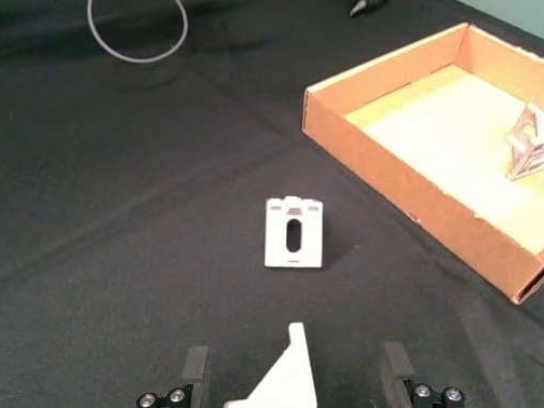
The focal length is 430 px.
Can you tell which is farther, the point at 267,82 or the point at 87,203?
the point at 267,82

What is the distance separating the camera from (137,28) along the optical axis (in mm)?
454

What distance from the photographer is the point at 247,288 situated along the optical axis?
25.3 cm

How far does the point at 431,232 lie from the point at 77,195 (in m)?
0.24

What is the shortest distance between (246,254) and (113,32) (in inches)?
12.34

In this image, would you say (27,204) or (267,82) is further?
(267,82)

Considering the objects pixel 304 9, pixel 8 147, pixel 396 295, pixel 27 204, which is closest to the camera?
pixel 396 295

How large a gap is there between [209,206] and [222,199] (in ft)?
0.04

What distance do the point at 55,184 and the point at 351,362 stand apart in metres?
0.23

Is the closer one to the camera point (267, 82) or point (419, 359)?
point (419, 359)

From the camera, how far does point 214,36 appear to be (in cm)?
45.2

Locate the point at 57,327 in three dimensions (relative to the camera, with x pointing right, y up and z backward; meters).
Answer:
(-0.119, -0.069, -0.231)

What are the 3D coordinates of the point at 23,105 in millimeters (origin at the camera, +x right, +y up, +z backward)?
(-213, 85, -358)

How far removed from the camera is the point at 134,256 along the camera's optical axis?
26.5 centimetres

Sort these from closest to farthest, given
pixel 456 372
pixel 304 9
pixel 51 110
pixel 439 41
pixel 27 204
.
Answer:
pixel 456 372, pixel 27 204, pixel 51 110, pixel 439 41, pixel 304 9

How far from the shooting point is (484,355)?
232mm

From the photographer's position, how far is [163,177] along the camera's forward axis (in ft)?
1.02

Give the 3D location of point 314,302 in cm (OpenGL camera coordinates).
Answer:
(2.5, -5.8, -24.9)

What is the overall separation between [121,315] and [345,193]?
6.71 inches

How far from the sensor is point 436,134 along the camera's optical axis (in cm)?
35.4

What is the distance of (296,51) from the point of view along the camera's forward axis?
44.0 centimetres

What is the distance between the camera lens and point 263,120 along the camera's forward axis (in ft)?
1.18

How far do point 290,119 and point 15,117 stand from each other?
230 mm
